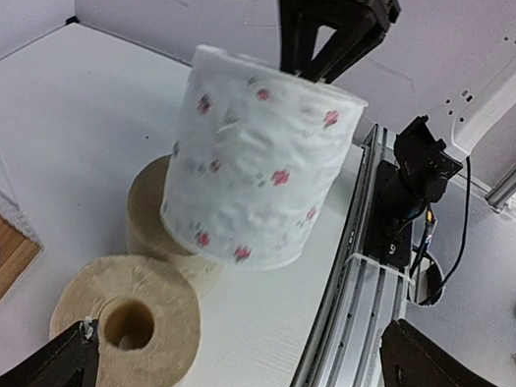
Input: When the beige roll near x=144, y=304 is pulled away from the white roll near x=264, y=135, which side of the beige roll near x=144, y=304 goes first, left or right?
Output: left
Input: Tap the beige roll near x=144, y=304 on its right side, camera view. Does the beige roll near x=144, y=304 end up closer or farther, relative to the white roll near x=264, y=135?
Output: farther
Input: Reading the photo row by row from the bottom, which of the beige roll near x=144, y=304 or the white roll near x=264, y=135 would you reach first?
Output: the beige roll
